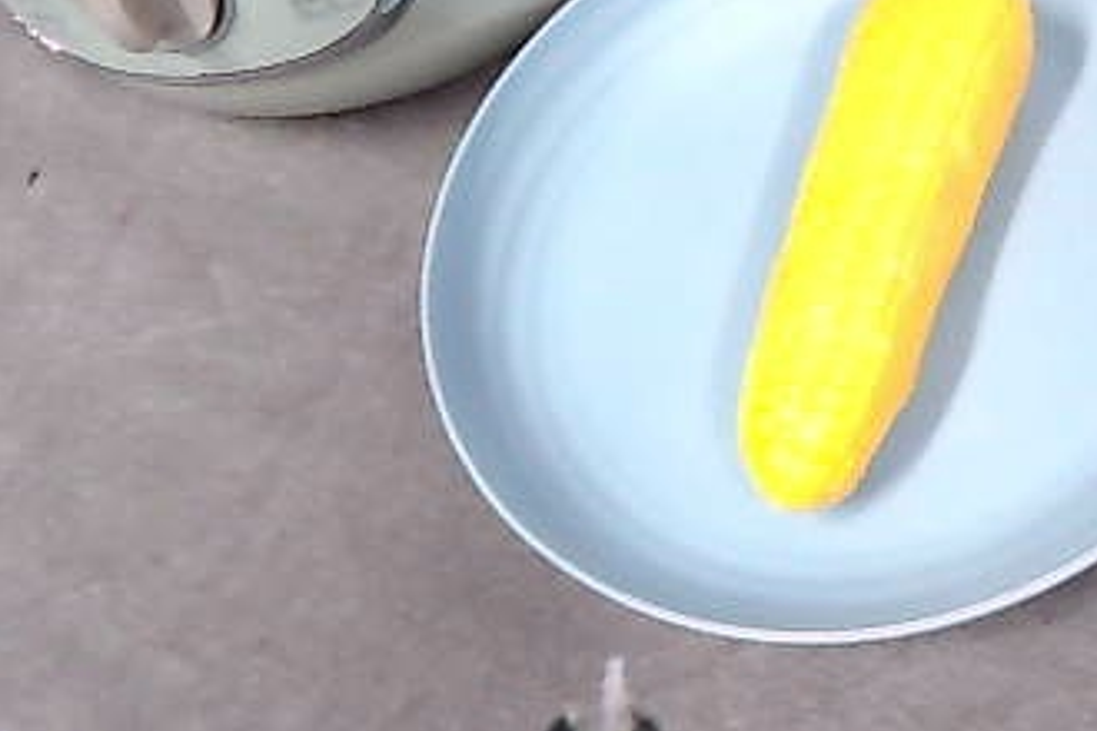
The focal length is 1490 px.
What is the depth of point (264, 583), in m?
0.376
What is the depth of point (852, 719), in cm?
31.4
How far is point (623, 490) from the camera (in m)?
0.347
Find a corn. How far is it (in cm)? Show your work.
Location: (929, 84)
Edges: (794, 202), (956, 262)
Apparent span = √((956 - 794)² + (262 - 202)²) = 173 px
Physical span ≈ 3.8 cm
Depth = focal length · physical span / apparent span = 1490 · 3.8 / 173 = 32.7 cm
